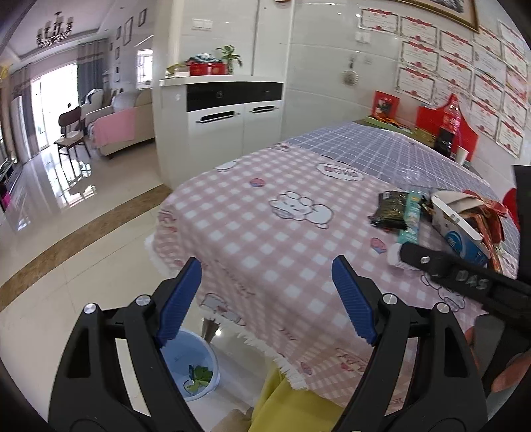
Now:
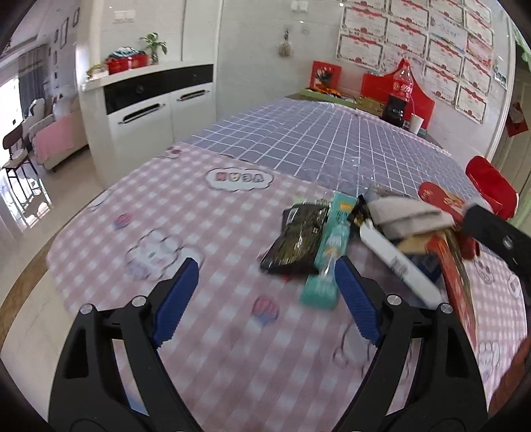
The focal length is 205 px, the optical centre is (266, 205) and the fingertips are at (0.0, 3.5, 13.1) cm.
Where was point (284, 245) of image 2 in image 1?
[385, 209]
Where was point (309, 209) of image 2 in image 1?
[396, 193]
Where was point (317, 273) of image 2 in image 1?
[406, 229]
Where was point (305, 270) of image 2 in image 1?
[398, 226]
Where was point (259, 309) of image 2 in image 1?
[375, 244]
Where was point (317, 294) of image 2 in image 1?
[407, 240]
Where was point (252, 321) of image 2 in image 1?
[371, 250]
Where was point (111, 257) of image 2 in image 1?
[254, 203]
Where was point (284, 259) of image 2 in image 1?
[389, 215]
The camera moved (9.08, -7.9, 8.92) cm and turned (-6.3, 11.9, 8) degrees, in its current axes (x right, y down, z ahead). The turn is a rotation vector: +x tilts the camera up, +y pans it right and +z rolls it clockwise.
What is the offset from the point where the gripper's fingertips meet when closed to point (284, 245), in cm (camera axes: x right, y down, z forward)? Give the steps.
In image 1: (385, 209)
Lens distortion: significant, but it mostly cancels in the depth
With the camera's turn undone = (385, 209) rotated by (6.3, -11.9, -8) degrees = (332, 175)
Shift in y = 175 - 245 = -70 px
Pixels from centre = 175 - 205 = -30 px
Depth = (focal length * move down - pixels from centre * move ahead) / shift = (205 * (-7.9) - (-30) * 8.92) / (-70) = (-1619.5 - (-267.6)) / (-70) = -1351.9 / (-70) = 19.3 cm
Right of the camera = (x - centre x) * depth / focal length = (284 - 266) * 19.3 / 205 = 1.7 cm
Down from the camera = (y - centre y) * depth / focal length = (245 - 205) * 19.3 / 205 = 3.8 cm
From the fingertips = (right, down, depth) - fingertips = (1.7, 3.8, 19.3) - (0.0, 3.5, 13.1) = (1.7, 0.3, 6.2) cm
Is that point where the fingertips would close? no
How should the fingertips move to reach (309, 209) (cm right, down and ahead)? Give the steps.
In image 1: (396, 193)
Lens distortion: too large to triangulate
Depth ≈ 21.8 cm
Right of the camera = (x - centre x) * depth / focal length = (309 - 266) * 21.8 / 205 = 4.6 cm
Down from the camera = (y - centre y) * depth / focal length = (209 - 205) * 21.8 / 205 = 0.4 cm
From the fingertips = (right, down, depth) - fingertips = (4.6, 0.4, 21.8) - (0.0, 3.5, 13.1) = (4.6, -3.1, 8.7) cm
Is that point where the fingertips would close? no
